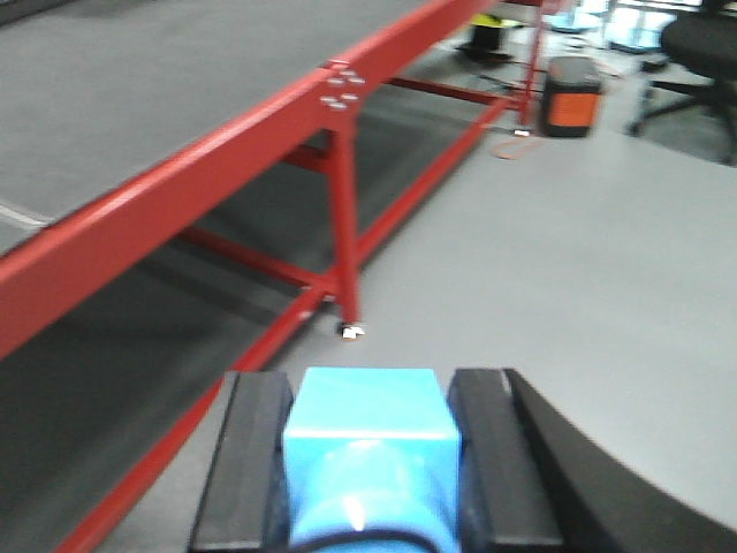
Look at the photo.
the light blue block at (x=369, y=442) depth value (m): 0.10
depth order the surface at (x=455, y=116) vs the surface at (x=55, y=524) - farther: surface at (x=455, y=116)
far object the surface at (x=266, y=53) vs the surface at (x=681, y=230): surface at (x=681, y=230)
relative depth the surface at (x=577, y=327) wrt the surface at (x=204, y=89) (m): 0.55
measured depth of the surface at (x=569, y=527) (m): 0.08
